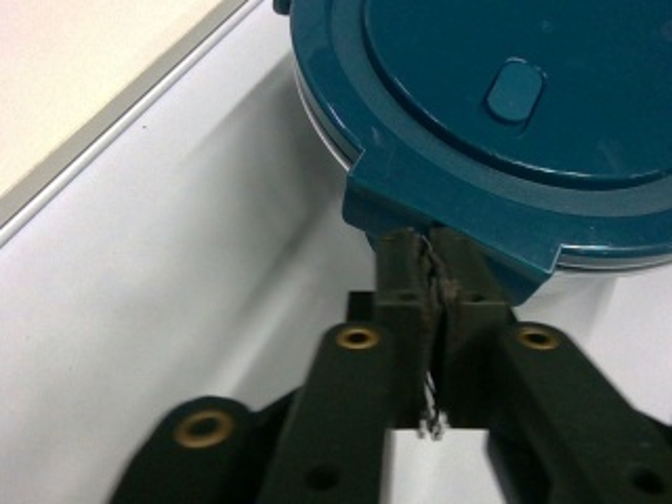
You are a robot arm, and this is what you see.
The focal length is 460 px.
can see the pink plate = no
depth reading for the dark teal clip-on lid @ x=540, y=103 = 11.3cm
